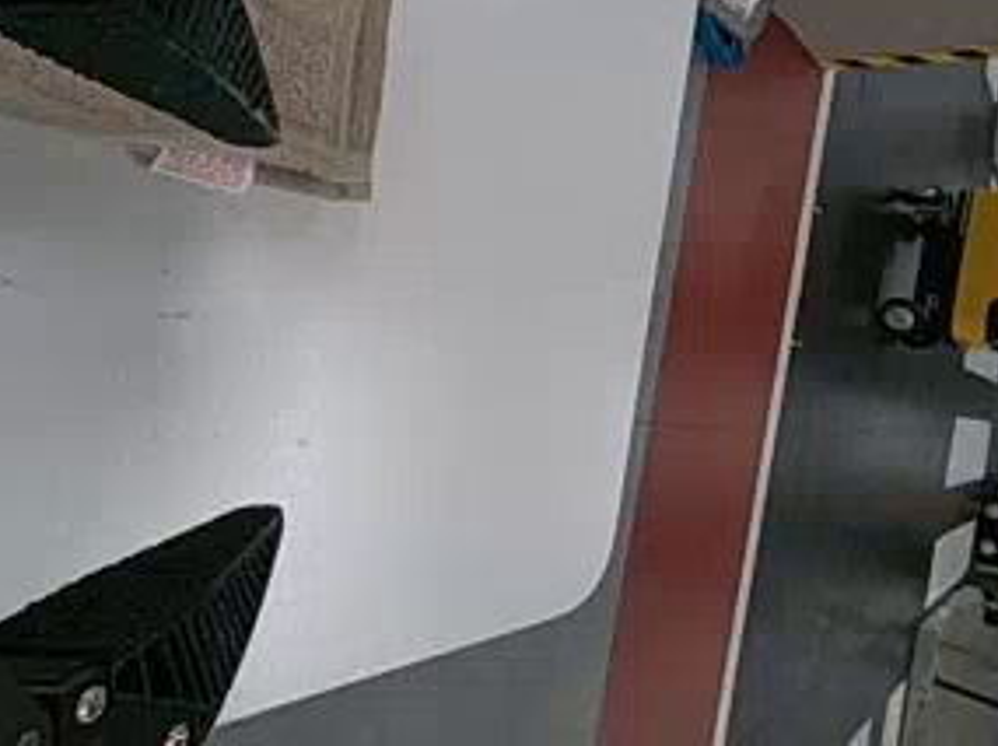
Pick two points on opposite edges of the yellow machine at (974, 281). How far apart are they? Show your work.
Physical size ≈ 74.4 cm
Edge pixels: (970, 346), (982, 189)
Size in the image = √((982 - 970)² + (346 - 189)²) = 157 px
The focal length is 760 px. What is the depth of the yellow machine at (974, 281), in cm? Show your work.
Distance = focal length · physical size / size in the image = 760 · 74.4 / 157 = 360.2 cm
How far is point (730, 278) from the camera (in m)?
2.401
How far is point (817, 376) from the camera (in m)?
3.190
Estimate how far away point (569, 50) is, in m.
0.373
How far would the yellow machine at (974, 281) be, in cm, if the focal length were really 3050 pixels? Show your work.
Distance = focal length · physical size / size in the image = 3050 · 74.4 / 157 = 1445.4 cm
